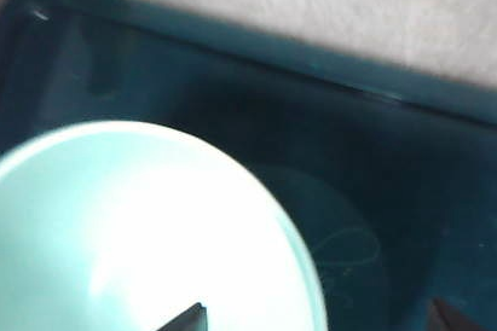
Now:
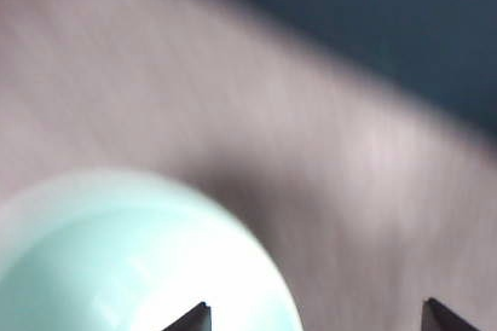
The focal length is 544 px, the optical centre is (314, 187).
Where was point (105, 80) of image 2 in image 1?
out of view
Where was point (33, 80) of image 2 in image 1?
out of view
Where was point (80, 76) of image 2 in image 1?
out of view
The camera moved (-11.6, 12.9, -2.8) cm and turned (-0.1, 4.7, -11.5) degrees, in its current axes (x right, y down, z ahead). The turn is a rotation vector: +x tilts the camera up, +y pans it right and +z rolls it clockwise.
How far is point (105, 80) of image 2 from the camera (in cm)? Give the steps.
Same point in image 1: out of view, so can't triangulate
Estimated depth ≈ 23.6 cm
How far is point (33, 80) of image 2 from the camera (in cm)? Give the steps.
Same point in image 1: out of view, so can't triangulate
Estimated depth ≈ 24.0 cm
